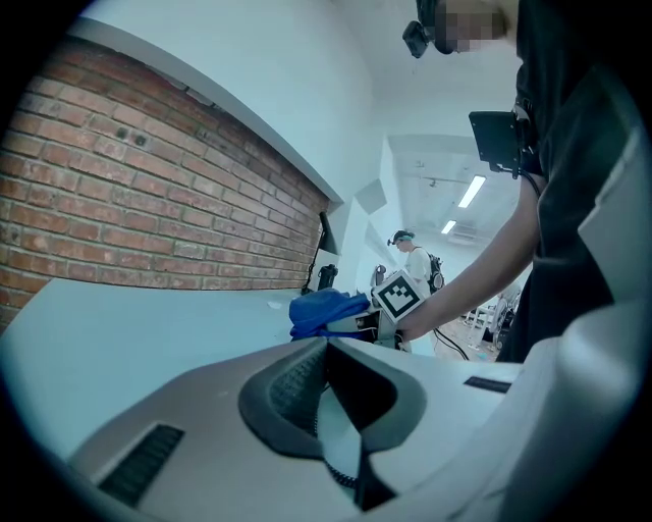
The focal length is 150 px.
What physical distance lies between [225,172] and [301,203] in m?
0.46

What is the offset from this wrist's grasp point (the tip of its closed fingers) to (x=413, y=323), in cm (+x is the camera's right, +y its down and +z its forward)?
(14.4, 5.8, 12.8)

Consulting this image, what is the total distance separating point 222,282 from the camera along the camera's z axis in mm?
573

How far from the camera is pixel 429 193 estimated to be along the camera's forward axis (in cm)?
317.8

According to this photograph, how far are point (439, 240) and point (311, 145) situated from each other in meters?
5.70

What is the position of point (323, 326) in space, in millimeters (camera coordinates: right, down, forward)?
(-5, 128, 281)

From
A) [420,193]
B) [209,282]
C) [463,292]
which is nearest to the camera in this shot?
[463,292]

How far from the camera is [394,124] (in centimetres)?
101.7

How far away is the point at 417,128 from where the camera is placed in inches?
36.93

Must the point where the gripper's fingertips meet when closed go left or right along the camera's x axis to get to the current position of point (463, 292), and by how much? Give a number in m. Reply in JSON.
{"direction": "right", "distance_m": 0.221}

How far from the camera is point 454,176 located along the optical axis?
91.54 inches

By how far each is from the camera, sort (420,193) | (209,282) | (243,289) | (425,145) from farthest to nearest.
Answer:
(420,193), (425,145), (243,289), (209,282)

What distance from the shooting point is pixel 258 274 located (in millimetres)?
729

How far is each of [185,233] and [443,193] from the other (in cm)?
441.9

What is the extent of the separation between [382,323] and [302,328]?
0.492 feet

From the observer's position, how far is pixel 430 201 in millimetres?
3499

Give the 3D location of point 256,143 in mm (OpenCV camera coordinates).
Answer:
(-308, -518, 550)

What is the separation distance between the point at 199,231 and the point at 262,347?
45.7 centimetres

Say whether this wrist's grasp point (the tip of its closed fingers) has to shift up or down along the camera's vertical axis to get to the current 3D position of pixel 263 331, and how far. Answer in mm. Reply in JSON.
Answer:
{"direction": "down", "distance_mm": 146}

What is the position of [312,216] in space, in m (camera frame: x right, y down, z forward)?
(-0.092, -0.291, 1.001)

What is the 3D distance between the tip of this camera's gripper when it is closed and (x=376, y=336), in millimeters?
196

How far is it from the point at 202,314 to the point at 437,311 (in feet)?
1.84

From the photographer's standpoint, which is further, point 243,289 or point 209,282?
point 243,289

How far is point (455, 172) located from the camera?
2.22 meters

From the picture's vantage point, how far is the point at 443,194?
300.1cm

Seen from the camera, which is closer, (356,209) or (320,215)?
(320,215)

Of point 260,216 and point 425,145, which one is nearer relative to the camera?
point 260,216
